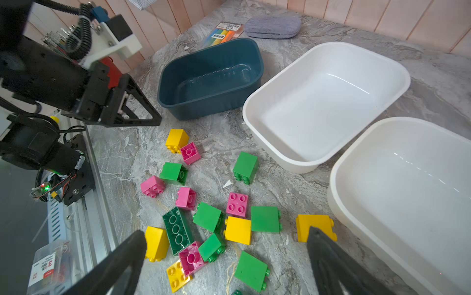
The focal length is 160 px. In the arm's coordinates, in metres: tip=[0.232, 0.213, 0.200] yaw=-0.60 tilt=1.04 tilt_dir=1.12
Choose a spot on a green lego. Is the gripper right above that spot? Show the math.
Green lego: at (252, 271)
Spot straight below the gripper: (253, 247)
Offset right in the picture ≈ -0.001 m
Offset up in the picture ≈ -0.026 m
Picture right, in the arm's axes = (cos(yaw), sin(yaw)) = (cos(-0.60), sin(-0.60)) = (0.825, -0.565)
Picture up, in the arm's axes = (-sin(yaw), cos(yaw)) = (0.565, 0.825)
Move = offset right × picture right + offset up × picture up = -0.001 × (0.825, -0.565) + (-0.026) × (0.565, 0.825) = (-0.016, -0.021) m
Target = tip + move = (0.232, 0.213) + (-0.016, -0.021) = (0.216, 0.192) m
Distance to move = √((-0.016)² + (-0.021)²) = 0.026 m
Lined up (within 0.02 m)? 0.026 ≥ 0.02, so no
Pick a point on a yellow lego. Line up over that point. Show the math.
Yellow lego: at (238, 232)
Spot straight below the gripper: (253, 247)
Offset right in the picture ≈ -0.019 m
Offset up in the picture ≈ 0.017 m
Picture right, in the arm's axes = (cos(yaw), sin(yaw)) = (cos(-0.60), sin(-0.60)) = (0.825, -0.565)
Picture up, in the arm's axes = (-sin(yaw), cos(yaw)) = (0.565, 0.825)
Move = offset right × picture right + offset up × picture up = -0.019 × (0.825, -0.565) + 0.017 × (0.565, 0.825) = (-0.006, 0.025) m
Target = tip + move = (0.232, 0.213) + (-0.006, 0.025) = (0.226, 0.238) m
Distance to move = √((-0.006)² + 0.025²) = 0.026 m
Already lined up (within 0.02 m)? 0.026 ≥ 0.02, so no
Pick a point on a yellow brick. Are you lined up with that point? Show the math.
Yellow brick: at (156, 235)
Spot straight below the gripper: (253, 247)
Offset right in the picture ≈ -0.149 m
Offset up in the picture ≈ 0.018 m
Picture right, in the arm's axes = (cos(yaw), sin(yaw)) = (cos(-0.60), sin(-0.60)) = (0.825, -0.565)
Picture up, in the arm's axes = (-sin(yaw), cos(yaw)) = (0.565, 0.825)
Move = offset right × picture right + offset up × picture up = -0.149 × (0.825, -0.565) + 0.018 × (0.565, 0.825) = (-0.113, 0.099) m
Target = tip + move = (0.232, 0.213) + (-0.113, 0.099) = (0.119, 0.312) m
Distance to move = √((-0.113)² + 0.099²) = 0.150 m
Lined up (within 0.02 m)? 0.150 ≥ 0.02, so no
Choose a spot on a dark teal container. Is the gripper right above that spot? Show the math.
Dark teal container: at (210, 80)
Spot straight below the gripper: (253, 247)
Offset right in the picture ≈ -0.078 m
Offset up in the picture ≈ 0.369 m
Picture right, in the arm's axes = (cos(yaw), sin(yaw)) = (cos(-0.60), sin(-0.60)) = (0.825, -0.565)
Picture up, in the arm's axes = (-sin(yaw), cos(yaw)) = (0.565, 0.825)
Move = offset right × picture right + offset up × picture up = -0.078 × (0.825, -0.565) + 0.369 × (0.565, 0.825) = (0.144, 0.348) m
Target = tip + move = (0.232, 0.213) + (0.144, 0.348) = (0.376, 0.561) m
Distance to move = √(0.144² + 0.348²) = 0.377 m
Lined up (within 0.02 m)? 0.377 ≥ 0.02, so no
